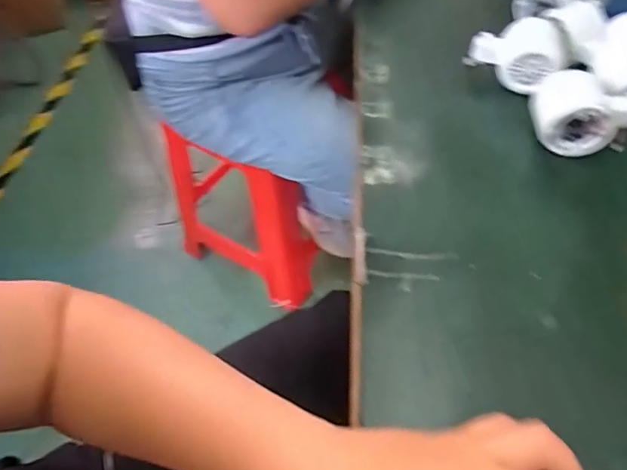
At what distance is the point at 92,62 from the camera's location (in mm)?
1698

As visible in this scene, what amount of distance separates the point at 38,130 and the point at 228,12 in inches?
47.72

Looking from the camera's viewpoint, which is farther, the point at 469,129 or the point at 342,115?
the point at 342,115

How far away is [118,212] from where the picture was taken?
1.52m

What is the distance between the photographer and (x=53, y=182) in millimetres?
1505

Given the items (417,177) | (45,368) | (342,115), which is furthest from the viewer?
(342,115)

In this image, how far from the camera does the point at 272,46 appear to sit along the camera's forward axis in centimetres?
68.7

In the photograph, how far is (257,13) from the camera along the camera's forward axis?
0.54 metres

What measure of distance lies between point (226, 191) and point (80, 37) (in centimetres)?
98.6

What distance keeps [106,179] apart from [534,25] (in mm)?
1395

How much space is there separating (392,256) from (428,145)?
4.69 inches

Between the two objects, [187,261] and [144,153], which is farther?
[144,153]

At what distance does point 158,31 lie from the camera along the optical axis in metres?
0.67

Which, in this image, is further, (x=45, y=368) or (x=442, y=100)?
(x=442, y=100)

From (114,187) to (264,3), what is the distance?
3.818ft

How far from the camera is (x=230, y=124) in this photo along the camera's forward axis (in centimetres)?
70.7

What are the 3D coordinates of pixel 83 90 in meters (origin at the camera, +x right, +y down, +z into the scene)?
(-0.731, -0.467, 1.559)

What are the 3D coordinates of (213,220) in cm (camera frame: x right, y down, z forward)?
(-27.3, -4.3, 133.2)

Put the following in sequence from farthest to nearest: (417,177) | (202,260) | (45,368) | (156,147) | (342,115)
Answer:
(156,147) → (202,260) → (342,115) → (417,177) → (45,368)

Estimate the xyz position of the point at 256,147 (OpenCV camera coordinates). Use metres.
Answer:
(-0.085, -0.133, 0.714)

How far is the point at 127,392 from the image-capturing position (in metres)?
0.29

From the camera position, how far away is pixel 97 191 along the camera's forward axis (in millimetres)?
1525

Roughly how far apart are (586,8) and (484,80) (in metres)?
0.13
